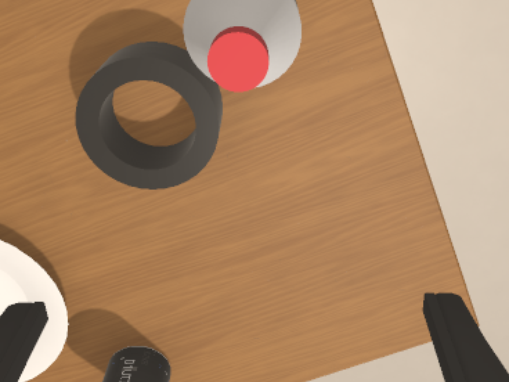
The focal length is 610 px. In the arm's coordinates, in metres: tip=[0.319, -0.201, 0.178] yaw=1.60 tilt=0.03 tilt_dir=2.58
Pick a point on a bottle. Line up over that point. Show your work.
Bottle: at (239, 10)
Where the gripper would land: (254, 43)
Offset right in the picture ≈ -0.008 m
Offset up in the picture ≈ 0.009 m
Picture right, in the arm's axes = (cos(yaw), sin(yaw)) = (cos(1.60), sin(1.60)) = (-0.029, 1.000)
Picture up, in the arm's axes = (-sin(yaw), cos(yaw)) = (-1.000, -0.029)
Move = offset right × picture right + offset up × picture up = -0.008 × (-0.029, 1.000) + 0.009 × (-1.000, -0.029) = (-0.009, -0.008) m
New position = tip + move = (0.319, -0.201) + (-0.009, -0.008) = (0.310, -0.209) m
Distance to move = √((-0.009)² + (-0.008)²) = 0.012 m
Lined up already (within 0.02 m)? 0.012 < 0.02, so yes
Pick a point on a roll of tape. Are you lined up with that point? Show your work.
Roll of tape: at (130, 151)
Where the gripper would land: (254, 43)
Offset right in the picture ≈ -0.114 m
Offset up in the picture ≈ -0.136 m
Picture right, in the arm's axes = (cos(yaw), sin(yaw)) = (cos(1.60), sin(1.60)) = (-0.029, 1.000)
Picture up, in the arm's axes = (-sin(yaw), cos(yaw)) = (-1.000, -0.029)
Move = offset right × picture right + offset up × picture up = -0.114 × (-0.029, 1.000) + (-0.136) × (-1.000, -0.029) = (0.139, -0.110) m
New position = tip + move = (0.319, -0.201) + (0.139, -0.110) = (0.458, -0.311) m
Distance to move = √(0.139² + (-0.110)²) = 0.177 m
Lined up (within 0.02 m)? 0.177 ≥ 0.02, so no
